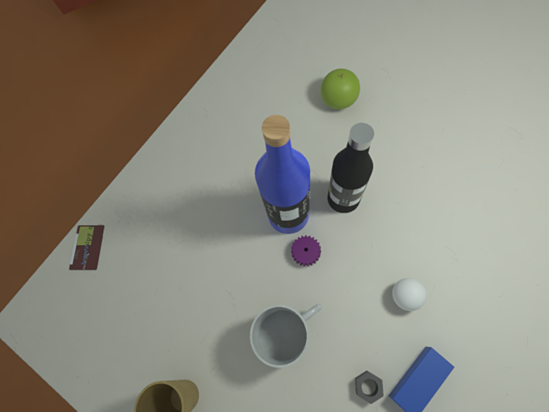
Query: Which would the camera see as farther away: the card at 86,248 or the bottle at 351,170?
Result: the card
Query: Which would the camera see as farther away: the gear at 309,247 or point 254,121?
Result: point 254,121
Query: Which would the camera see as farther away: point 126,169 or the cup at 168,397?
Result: point 126,169
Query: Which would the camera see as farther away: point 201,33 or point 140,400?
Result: point 201,33
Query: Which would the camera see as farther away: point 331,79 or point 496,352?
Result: point 331,79
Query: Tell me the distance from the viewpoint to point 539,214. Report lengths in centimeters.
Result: 62.8cm
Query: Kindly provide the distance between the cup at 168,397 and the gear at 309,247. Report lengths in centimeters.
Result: 32.8cm
